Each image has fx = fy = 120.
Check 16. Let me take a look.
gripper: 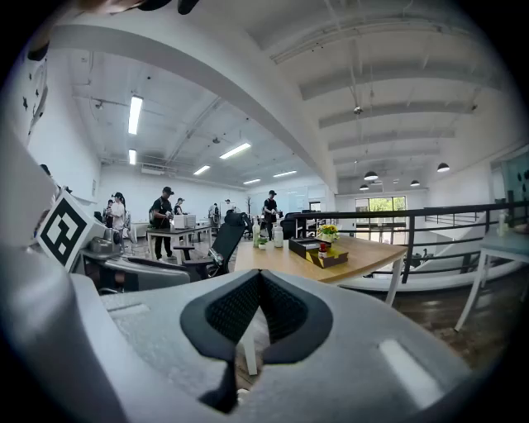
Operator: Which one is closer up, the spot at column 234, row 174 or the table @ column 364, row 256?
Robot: The nearer to the camera, of the spot at column 234, row 174 and the table @ column 364, row 256, is the table @ column 364, row 256.
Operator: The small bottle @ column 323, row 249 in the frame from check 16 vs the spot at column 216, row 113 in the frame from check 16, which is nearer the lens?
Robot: Checking the small bottle @ column 323, row 249 in the frame from check 16 against the spot at column 216, row 113 in the frame from check 16, the one with less depth is the small bottle @ column 323, row 249 in the frame from check 16.
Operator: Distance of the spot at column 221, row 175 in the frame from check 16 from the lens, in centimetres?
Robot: From where the picture was taken, the spot at column 221, row 175 in the frame from check 16 is about 603 centimeters away.
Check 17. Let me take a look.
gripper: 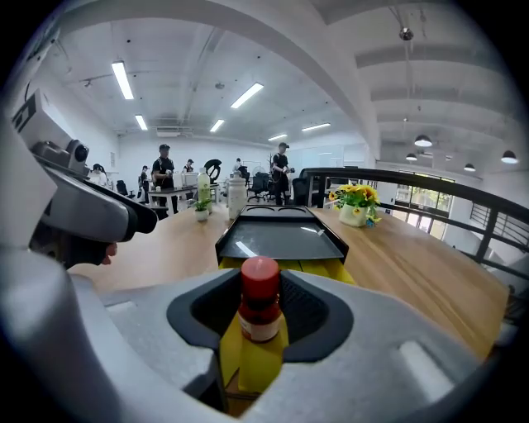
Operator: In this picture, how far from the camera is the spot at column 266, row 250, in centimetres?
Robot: The spot at column 266, row 250 sits 20 centimeters from the camera.
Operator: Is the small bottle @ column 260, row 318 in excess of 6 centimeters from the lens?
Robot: yes
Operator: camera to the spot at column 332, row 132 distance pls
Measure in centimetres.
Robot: The spot at column 332, row 132 sits 425 centimeters from the camera.
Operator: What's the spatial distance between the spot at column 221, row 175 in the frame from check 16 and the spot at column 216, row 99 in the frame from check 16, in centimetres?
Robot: Between the spot at column 221, row 175 in the frame from check 16 and the spot at column 216, row 99 in the frame from check 16, the distance is 425 centimeters.
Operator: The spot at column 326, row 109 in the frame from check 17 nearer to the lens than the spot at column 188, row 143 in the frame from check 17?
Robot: yes
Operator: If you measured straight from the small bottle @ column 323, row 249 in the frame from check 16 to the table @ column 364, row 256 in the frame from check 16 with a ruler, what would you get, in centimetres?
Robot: The 3D distance between the small bottle @ column 323, row 249 in the frame from check 16 and the table @ column 364, row 256 in the frame from check 16 comes to 30 centimeters.
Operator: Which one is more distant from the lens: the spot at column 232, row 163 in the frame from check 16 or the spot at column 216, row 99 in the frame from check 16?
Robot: Ranking the spot at column 232, row 163 in the frame from check 16 and the spot at column 216, row 99 in the frame from check 16 by depth, the farther comes out as the spot at column 232, row 163 in the frame from check 16.
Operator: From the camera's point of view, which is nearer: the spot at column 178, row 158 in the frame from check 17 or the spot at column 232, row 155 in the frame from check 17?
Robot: The spot at column 178, row 158 in the frame from check 17 and the spot at column 232, row 155 in the frame from check 17 differ in depth, and the closer of them is the spot at column 178, row 158 in the frame from check 17.
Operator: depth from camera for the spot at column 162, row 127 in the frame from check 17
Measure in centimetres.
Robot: The spot at column 162, row 127 in the frame from check 17 is at a depth of 361 centimeters.
